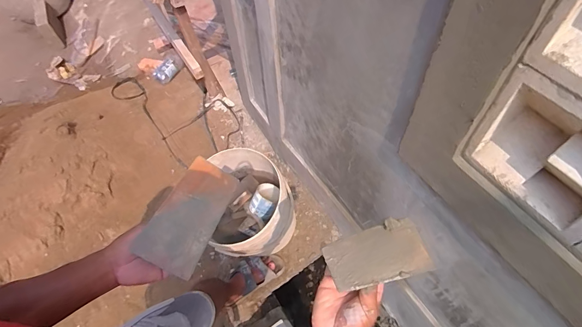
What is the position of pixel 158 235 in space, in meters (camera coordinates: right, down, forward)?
(-0.179, 0.097, 0.455)

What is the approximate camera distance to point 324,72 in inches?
32.70

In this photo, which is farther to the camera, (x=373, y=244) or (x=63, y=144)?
(x=63, y=144)

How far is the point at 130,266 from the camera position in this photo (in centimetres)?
46.0

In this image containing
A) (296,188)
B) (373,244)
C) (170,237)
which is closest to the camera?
(373,244)

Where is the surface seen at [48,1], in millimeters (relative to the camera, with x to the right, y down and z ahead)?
(-1428, -958, 1995)

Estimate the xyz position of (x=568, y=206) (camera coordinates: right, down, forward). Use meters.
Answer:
(0.398, 0.062, 0.485)

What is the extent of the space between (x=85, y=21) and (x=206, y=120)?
124.9 centimetres

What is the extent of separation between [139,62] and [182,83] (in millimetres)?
344

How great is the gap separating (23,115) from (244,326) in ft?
4.945

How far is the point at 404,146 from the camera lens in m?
0.671

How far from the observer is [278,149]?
1.391 metres

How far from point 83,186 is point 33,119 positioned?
710mm

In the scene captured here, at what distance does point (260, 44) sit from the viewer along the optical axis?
42.23 inches

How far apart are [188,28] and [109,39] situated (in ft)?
3.184

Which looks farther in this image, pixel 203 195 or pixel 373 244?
pixel 203 195

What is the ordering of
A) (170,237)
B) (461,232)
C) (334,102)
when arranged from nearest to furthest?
(170,237) < (461,232) < (334,102)

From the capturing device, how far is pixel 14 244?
44.83 inches

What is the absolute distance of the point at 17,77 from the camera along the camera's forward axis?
73.27 inches

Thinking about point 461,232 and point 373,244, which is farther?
point 461,232

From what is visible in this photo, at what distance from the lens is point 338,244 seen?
41.7 centimetres

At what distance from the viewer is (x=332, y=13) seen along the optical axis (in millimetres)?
697

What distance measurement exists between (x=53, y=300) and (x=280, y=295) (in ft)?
3.310
